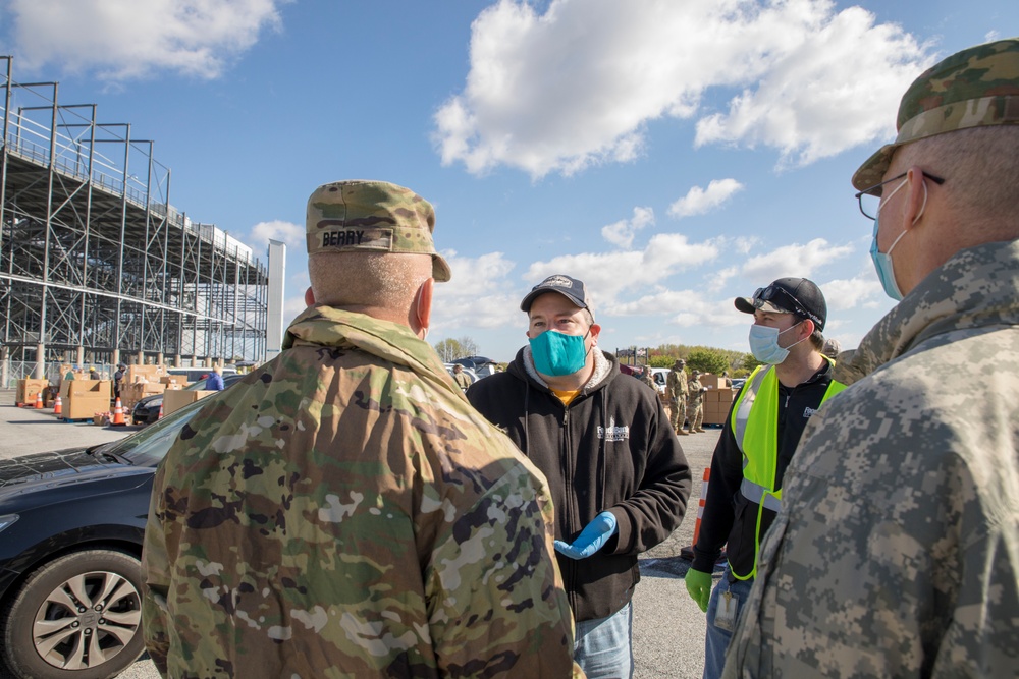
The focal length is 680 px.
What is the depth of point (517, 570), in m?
0.90
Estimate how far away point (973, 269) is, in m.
0.75
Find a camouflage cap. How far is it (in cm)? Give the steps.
Position in the image: (372, 221)
Edges: (308, 208), (431, 234)
Size in the image = √((431 − 308)² + (234 − 208)²) = 126 px
Physical size ≈ 19.1 cm
Depth = focal length × physical size / size in the image = 680 × 19.1 / 126 = 103.1 cm
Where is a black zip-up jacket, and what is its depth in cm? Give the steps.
Position in the image: (595, 469)
Edges: (528, 347), (632, 596)
Size in the image = √((632 − 528)² + (596 − 347)²) = 270 px
Physical size ≈ 61.0 cm
Depth = focal length × physical size / size in the image = 680 × 61.0 / 270 = 153.6 cm
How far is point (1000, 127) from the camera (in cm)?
77.9
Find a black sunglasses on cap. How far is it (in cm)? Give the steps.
Position in the image: (783, 302)
Edges: (754, 292), (823, 324)
Size in the image = √((823 − 754)² + (324 − 292)²) = 76 px
Physical size ≈ 19.6 cm
Depth = focal length × physical size / size in the image = 680 × 19.6 / 76 = 175.4 cm
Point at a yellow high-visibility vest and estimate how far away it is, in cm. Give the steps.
Position in the image: (762, 442)
Edges: (748, 578), (770, 366)
Size in the image = √((770 − 748)² + (578 − 366)²) = 213 px
Physical size ≈ 50.6 cm
Depth = focal length × physical size / size in the image = 680 × 50.6 / 213 = 161.5 cm
